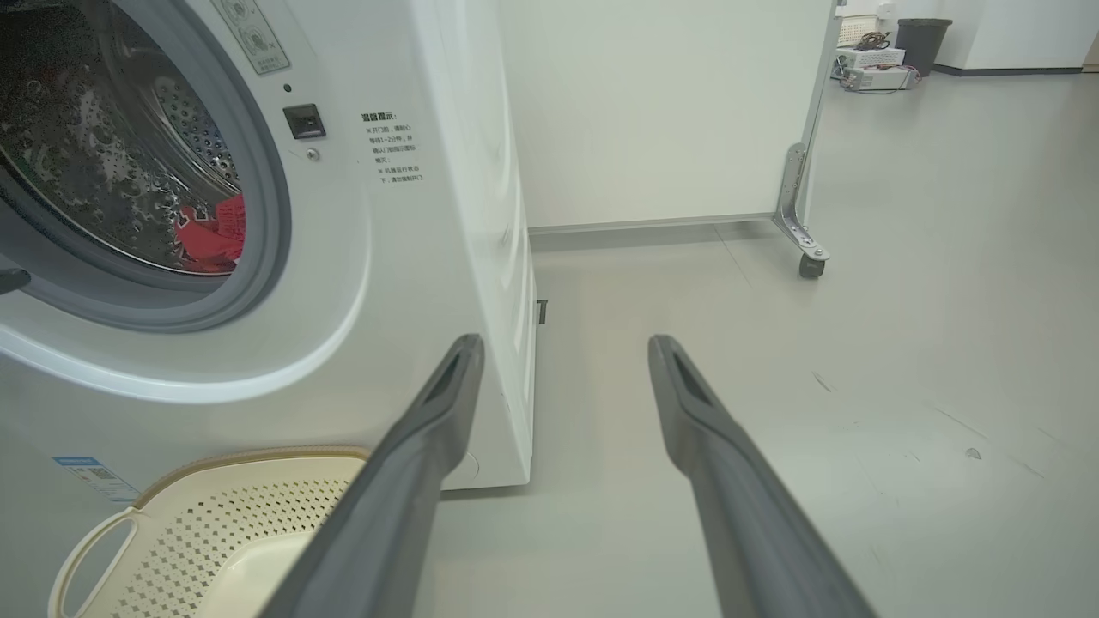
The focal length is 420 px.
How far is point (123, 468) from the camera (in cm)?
47.5
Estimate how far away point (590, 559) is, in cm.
46.3
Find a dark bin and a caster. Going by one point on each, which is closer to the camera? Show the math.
Dark bin: at (921, 43), depth ≈ 204.4 cm
Caster: at (807, 261), depth ≈ 84.0 cm
Compare the depths: 84.0 < 204.4
Closer to the camera: caster
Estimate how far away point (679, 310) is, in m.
0.810
